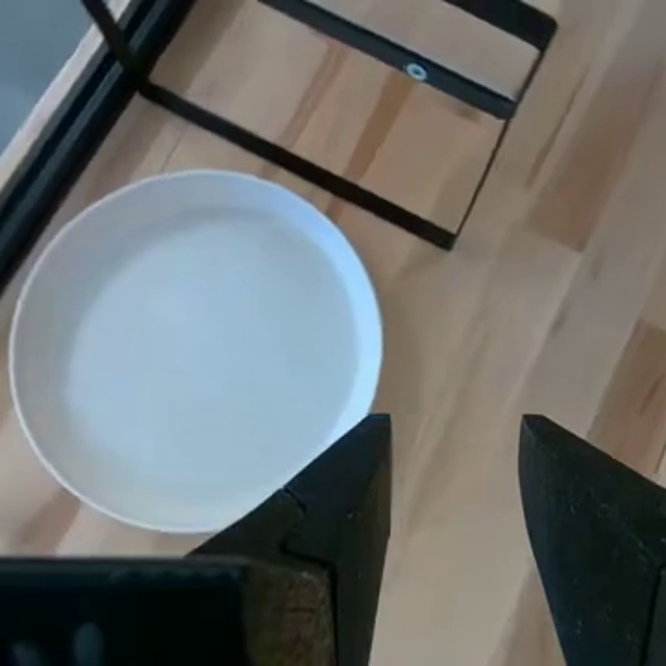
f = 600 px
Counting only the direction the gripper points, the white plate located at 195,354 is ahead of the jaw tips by 21cm.
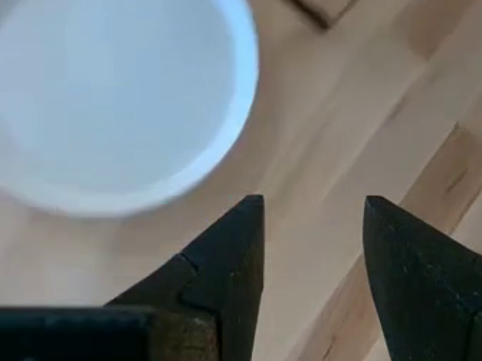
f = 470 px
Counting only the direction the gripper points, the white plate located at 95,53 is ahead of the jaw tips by 20cm.
